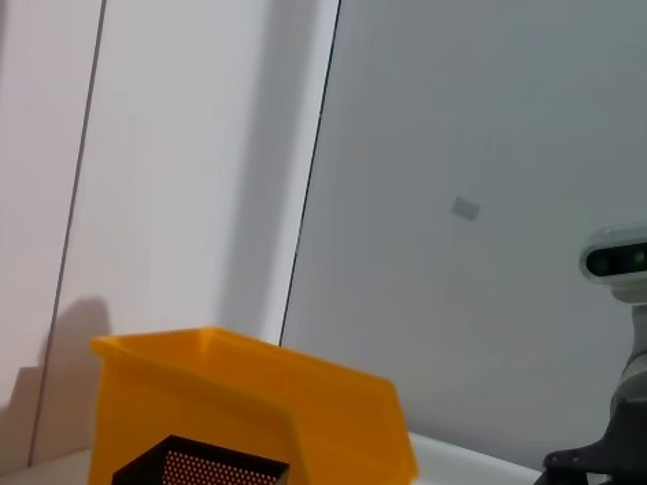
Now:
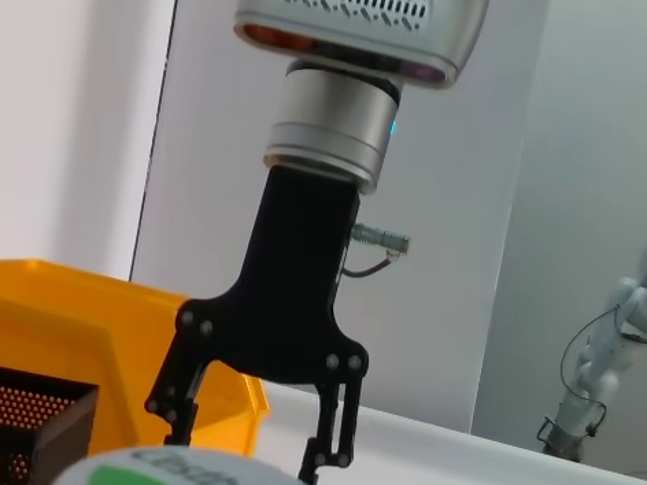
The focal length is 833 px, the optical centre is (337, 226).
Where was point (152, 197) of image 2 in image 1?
[303, 258]
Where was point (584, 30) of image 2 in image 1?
out of view
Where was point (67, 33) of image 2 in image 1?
[236, 123]
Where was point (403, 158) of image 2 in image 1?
[537, 223]
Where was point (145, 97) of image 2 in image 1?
[298, 169]
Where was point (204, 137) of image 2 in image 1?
[349, 203]
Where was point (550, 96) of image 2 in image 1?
out of view
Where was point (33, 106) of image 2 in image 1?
[208, 188]
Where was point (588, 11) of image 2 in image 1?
out of view
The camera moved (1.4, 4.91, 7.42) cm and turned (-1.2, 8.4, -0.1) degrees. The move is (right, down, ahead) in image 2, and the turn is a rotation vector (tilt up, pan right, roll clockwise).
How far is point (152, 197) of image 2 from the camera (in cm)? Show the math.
Match in image 1: (303, 258)
Lens distortion: small
With the camera's turn undone = (303, 258) rotated by (1.2, -8.4, 0.1) degrees = (179, 241)
Disparity in y = 241 - 197 = 44 px
Pixels from centre = 241 - 226 = 15 px
Depth = (focal length * move down - pixels from centre * move ahead) / disparity = (833 * 4.91 - 15 * 7.42) / 44 = (4090.03 - 111.3) / 44 = 3978.73 / 44 = 90.4 cm
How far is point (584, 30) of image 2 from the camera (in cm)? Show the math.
Match in image 1: out of view, so can't triangulate
Depth by eye ≈ 220.2 cm
